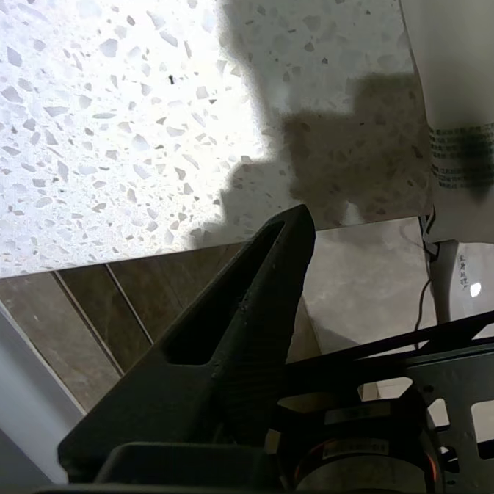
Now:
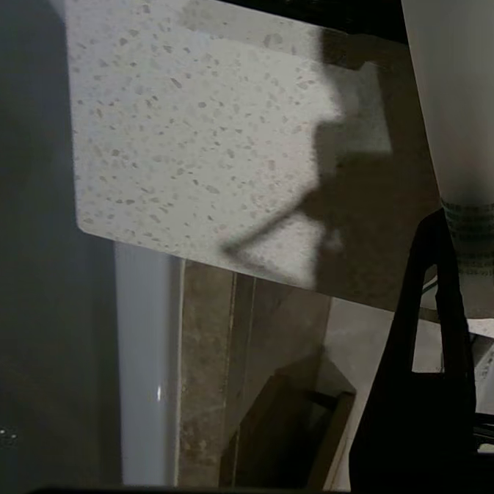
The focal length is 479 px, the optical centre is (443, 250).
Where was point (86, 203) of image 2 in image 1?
out of view
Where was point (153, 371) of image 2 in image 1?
[50, 433]
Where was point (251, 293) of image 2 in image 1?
[121, 307]
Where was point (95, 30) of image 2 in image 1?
out of view
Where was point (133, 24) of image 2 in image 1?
out of view
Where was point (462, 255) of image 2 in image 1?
on the gripper
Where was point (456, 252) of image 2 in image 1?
on the gripper
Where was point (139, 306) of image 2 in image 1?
out of view
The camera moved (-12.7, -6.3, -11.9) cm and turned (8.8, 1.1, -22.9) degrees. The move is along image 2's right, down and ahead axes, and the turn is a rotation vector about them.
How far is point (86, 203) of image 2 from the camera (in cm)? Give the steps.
Same point in image 1: out of view, so can't triangulate
Estimated depth ~ 25.8 cm
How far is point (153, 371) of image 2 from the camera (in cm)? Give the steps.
Same point in image 1: (50, 433)
Lens distortion: too large to triangulate
Estimated depth ~ 59.7 cm
